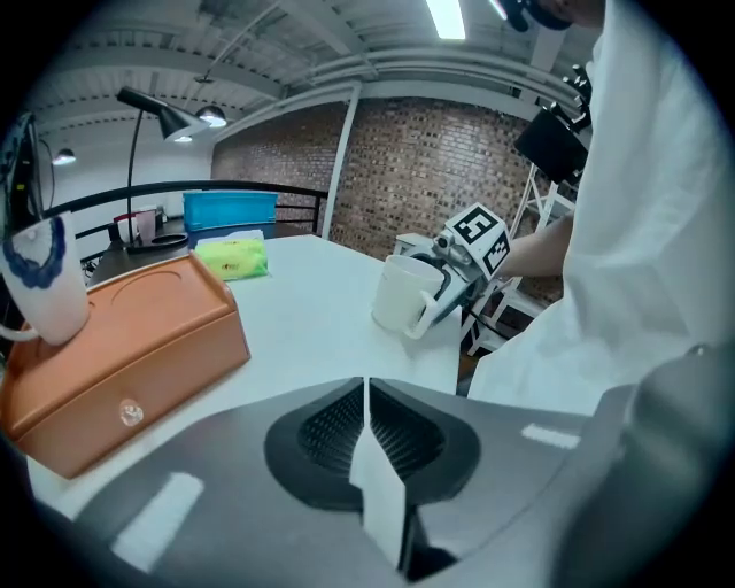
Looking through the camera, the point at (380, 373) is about 18.9 centimeters away.
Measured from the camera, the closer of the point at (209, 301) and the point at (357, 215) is the point at (209, 301).
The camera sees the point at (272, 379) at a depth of 15.1 centimeters.
